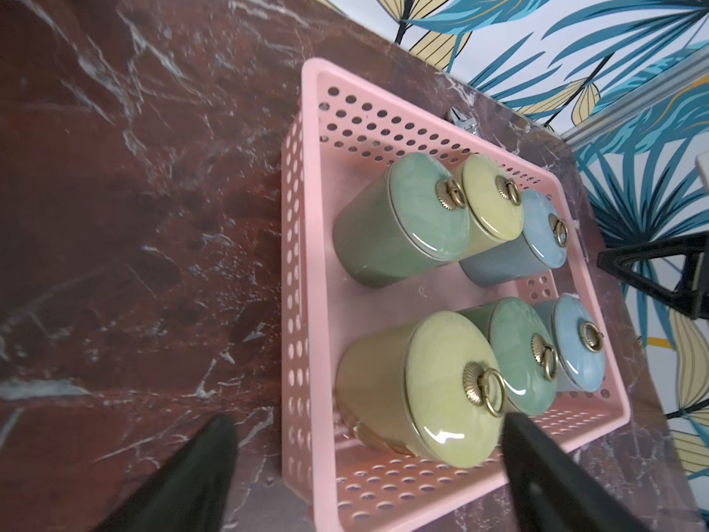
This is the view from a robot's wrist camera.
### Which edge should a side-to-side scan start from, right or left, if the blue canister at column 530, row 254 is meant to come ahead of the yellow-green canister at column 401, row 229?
Right

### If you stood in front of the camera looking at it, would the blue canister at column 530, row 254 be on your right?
No

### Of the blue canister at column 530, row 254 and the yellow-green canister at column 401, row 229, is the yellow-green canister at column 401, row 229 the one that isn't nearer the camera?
No

